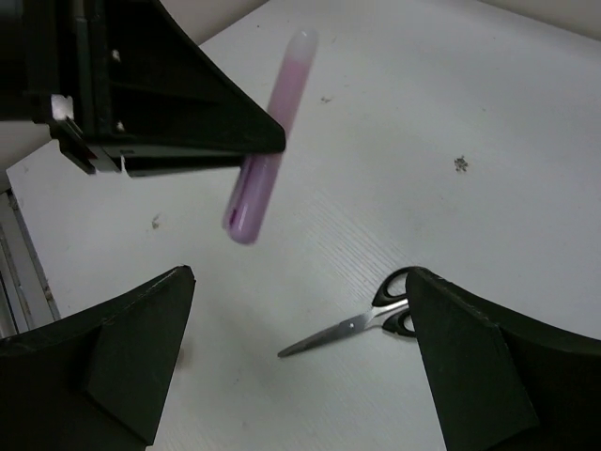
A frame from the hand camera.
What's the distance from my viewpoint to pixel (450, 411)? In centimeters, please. I'd say 10.6 centimeters.
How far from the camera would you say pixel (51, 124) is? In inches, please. I'd say 5.3 inches.
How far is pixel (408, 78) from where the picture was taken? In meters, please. The depth is 0.486 meters.
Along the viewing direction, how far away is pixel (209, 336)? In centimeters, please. Approximately 35.3 centimeters.
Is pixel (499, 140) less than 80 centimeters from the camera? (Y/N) Y
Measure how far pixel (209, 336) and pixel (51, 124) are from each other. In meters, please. roughly 0.262 meters
